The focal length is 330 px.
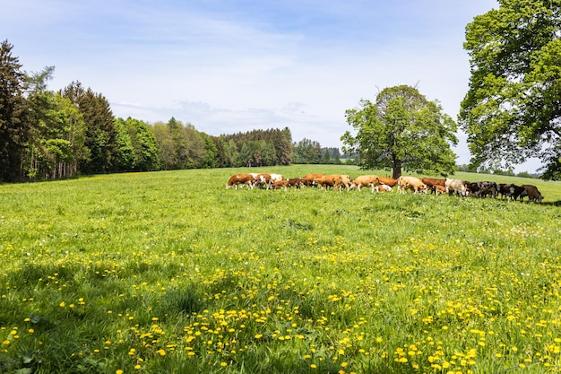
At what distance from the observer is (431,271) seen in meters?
7.43

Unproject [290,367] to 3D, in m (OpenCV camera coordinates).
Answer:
(0.12, 2.08, 3.80)

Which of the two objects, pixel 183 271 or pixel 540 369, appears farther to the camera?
pixel 183 271

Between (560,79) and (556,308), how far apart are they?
20764 millimetres

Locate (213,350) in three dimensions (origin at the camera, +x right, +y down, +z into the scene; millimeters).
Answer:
(-839, 2049, 4137)

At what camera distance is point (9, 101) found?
44406 millimetres

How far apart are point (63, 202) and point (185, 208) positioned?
26.0 ft

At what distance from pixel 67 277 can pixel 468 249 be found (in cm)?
989

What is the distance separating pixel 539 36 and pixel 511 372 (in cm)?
2770

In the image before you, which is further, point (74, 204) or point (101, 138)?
point (101, 138)

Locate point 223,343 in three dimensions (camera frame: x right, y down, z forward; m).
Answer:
(-0.75, 2.05, 4.34)

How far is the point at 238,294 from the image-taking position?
5980 mm

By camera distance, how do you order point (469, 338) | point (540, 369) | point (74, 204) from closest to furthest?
point (540, 369), point (469, 338), point (74, 204)

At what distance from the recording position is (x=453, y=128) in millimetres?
39312

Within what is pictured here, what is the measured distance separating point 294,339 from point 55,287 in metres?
4.77

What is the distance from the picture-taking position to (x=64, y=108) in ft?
207

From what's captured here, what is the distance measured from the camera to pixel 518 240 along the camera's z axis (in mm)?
10312

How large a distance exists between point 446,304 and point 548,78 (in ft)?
75.5

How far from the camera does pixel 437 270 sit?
24.4ft

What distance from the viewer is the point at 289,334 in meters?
4.60

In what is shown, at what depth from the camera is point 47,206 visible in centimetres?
1772

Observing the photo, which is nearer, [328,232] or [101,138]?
[328,232]

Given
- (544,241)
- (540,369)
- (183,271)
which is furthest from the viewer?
(544,241)
